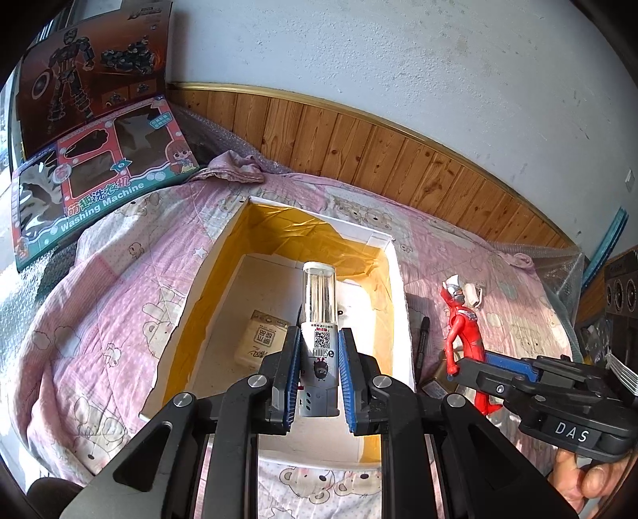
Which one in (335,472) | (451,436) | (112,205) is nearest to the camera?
(451,436)

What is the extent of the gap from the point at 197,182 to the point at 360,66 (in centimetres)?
48.0

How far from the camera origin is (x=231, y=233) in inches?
12.07

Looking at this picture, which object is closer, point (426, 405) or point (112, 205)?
point (426, 405)

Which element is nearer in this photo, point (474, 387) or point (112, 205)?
point (474, 387)

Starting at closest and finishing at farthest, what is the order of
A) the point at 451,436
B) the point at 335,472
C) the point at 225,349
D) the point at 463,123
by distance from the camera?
the point at 451,436
the point at 335,472
the point at 225,349
the point at 463,123

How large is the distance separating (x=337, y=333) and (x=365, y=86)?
608mm

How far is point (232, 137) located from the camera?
0.581 meters

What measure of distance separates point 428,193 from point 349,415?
0.712 meters

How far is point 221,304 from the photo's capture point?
33.5 cm

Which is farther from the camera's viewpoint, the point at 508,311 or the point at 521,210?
the point at 521,210

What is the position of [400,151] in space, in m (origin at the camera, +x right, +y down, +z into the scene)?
(0.220, -0.319, 0.577)

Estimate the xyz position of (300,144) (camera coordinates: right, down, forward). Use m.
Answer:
(-0.049, -0.342, 0.602)

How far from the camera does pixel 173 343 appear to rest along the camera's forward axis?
186 millimetres

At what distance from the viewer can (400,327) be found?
25.5 cm

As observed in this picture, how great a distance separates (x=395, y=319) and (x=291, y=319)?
0.157 metres

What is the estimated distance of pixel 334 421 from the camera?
26.9 centimetres

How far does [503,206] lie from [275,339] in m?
0.786

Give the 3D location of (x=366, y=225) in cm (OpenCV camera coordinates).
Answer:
(11.7, -11.1, 58.6)

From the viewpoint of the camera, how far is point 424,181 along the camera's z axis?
0.626m

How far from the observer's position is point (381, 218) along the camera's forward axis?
630 millimetres

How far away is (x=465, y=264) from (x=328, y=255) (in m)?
0.445

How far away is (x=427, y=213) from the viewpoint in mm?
696
